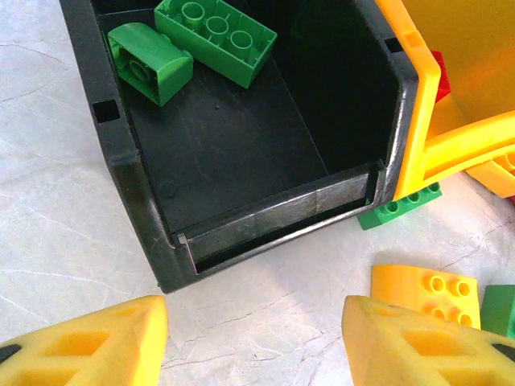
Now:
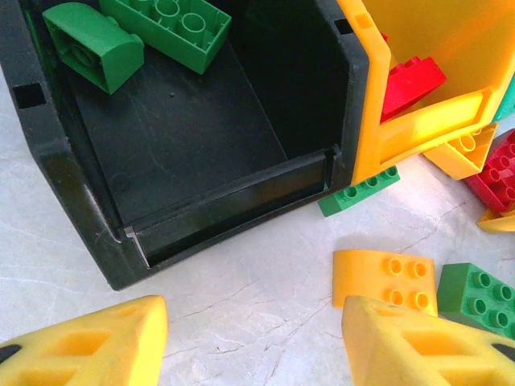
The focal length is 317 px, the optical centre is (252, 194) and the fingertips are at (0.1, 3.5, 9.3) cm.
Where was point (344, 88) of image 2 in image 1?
[392, 105]
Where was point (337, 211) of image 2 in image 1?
[376, 226]
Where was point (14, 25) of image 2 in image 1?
[96, 48]
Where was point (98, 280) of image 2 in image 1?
[144, 282]
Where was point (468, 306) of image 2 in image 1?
[513, 331]
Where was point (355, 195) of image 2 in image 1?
[396, 209]
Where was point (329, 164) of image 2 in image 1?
[372, 179]
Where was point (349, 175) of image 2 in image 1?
[392, 190]
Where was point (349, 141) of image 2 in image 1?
[394, 156]
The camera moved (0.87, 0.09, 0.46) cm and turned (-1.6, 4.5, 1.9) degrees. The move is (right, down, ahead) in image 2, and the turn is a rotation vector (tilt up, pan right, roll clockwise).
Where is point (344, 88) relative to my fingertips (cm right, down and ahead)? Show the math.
In image 1: (392, 105)
Lens distortion: small
With the camera's turn undone = (392, 105) rotated by (1.6, -4.5, -1.9) degrees = (361, 94)
Disparity in x = 361 - 344 = 17 px
Pixels from centre = 361 - 252 = 109 px
Depth = (focal length * move right - pixels from centre * move ahead) / disparity = (317 * 0.87 - 109 * 0.46) / 17 = (275.79 - 50.14) / 17 = 225.65 / 17 = 13.3 cm
Right of the camera = (x - centre x) * depth / focal length = (344 - 252) * 13.3 / 317 = 3.9 cm
Down from the camera = (y - centre y) * depth / focal length = (88 - 194) * 13.3 / 317 = -4.4 cm
From the fingertips = (right, down, depth) - fingertips = (3.9, -4.4, 13.3) - (0.1, 3.5, 9.3) = (3.8, -7.9, 4.0) cm
Would the fingertips close on that exact spot? no
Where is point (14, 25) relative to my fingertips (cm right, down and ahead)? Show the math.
In image 1: (96, 48)
Lens distortion: small
With the camera's turn undone = (96, 48) rotated by (1.6, -4.5, -1.9) degrees = (56, 36)
Disparity in x = 56 - 14 = 42 px
Pixels from centre = 56 - 252 = -196 px
Depth = (focal length * move right - pixels from centre * move ahead) / disparity = (317 * 0.87 - (-196) * 0.46) / 42 = (275.79 - (-90.16)) / 42 = 365.95 / 42 = 8.7 cm
Right of the camera = (x - centre x) * depth / focal length = (14 - 252) * 8.7 / 317 = -6.5 cm
Down from the camera = (y - centre y) * depth / focal length = (25 - 194) * 8.7 / 317 = -4.6 cm
From the fingertips = (right, down, depth) - fingertips = (-6.5, -4.6, 8.7) - (0.1, 3.5, 9.3) = (-6.6, -8.1, -0.6) cm
Would the fingertips close on that exact spot? no
